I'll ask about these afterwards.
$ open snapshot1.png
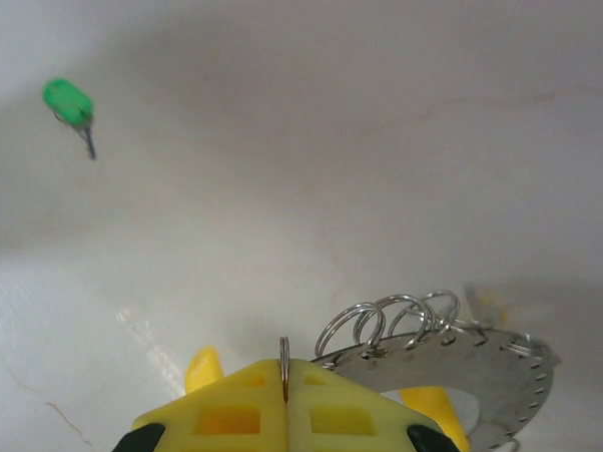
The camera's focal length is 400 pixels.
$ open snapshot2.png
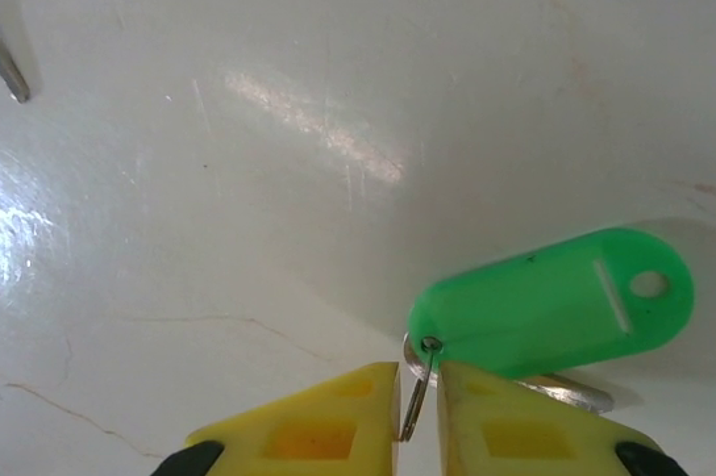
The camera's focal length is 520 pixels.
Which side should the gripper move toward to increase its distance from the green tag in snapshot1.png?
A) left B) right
B
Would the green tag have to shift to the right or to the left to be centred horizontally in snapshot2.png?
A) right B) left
B
